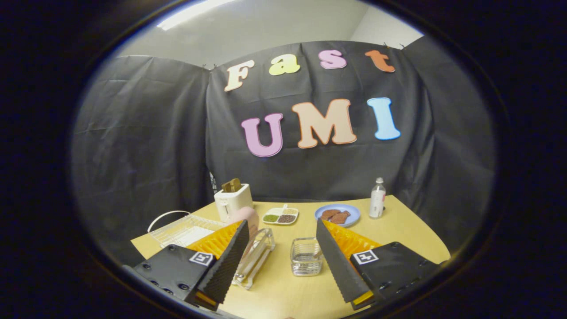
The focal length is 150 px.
Work out whether the spot at column 275, row 70 or the spot at column 280, row 268 is the more distant one.

the spot at column 275, row 70

Distance, the spot at column 333, row 154 to the spot at column 354, row 259?

~32.6 inches

For this image, determine the depth of the spot at column 294, row 131.

~35.1 inches

What's the z-distance of the spot at column 358, row 93 from the camera?

~29.1 inches

For this image, determine the depth of the spot at column 211, row 213.

~28.2 inches

Please verify whether the lens is less than 60 inches from the spot at column 333, row 154. Reply YES or NO.

YES

